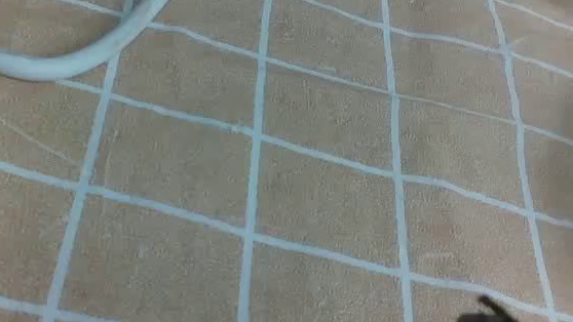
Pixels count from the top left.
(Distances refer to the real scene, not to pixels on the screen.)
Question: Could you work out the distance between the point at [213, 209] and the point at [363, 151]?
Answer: 2.5 inches.

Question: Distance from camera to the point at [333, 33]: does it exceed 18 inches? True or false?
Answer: False.

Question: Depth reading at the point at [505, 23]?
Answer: 15.2 inches.

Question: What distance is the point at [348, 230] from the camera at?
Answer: 10.8 inches.

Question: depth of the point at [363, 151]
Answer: 11.8 inches.

